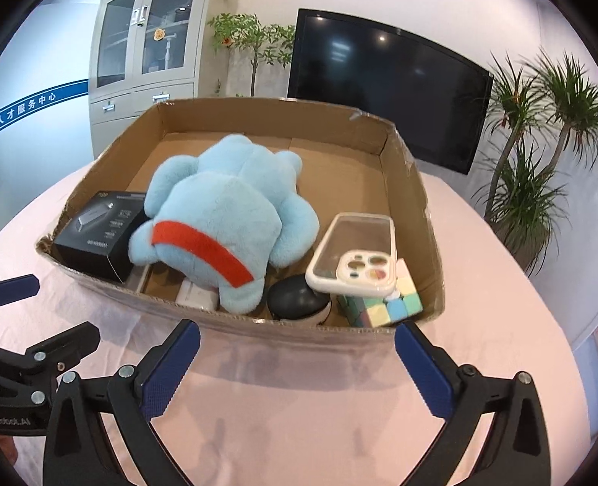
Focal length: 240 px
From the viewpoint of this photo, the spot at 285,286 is 20 centimetres away.
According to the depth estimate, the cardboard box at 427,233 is 21 centimetres from the camera.
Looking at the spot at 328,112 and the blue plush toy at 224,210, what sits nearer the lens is the blue plush toy at 224,210.
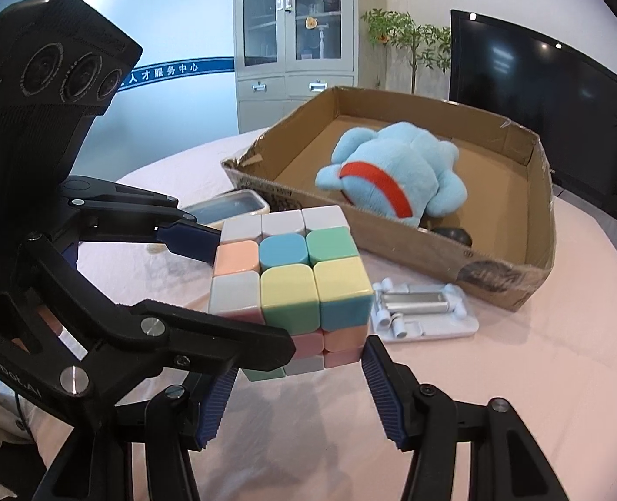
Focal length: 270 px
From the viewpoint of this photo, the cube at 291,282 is 9 centimetres away.
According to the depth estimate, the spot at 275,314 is 8 centimetres from the camera.
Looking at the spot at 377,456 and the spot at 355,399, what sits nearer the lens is the spot at 377,456.
